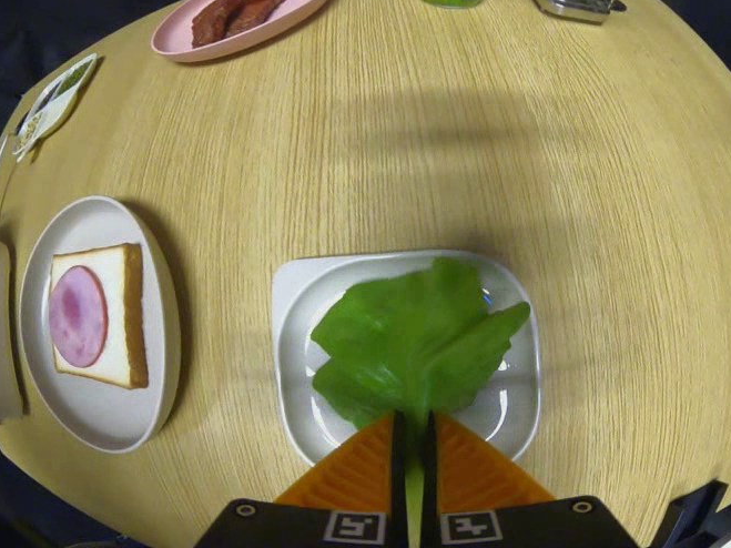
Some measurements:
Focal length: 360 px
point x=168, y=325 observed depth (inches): 7.6
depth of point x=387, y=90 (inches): 9.0
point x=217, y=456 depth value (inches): 7.9
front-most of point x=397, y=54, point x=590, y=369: point x=590, y=369
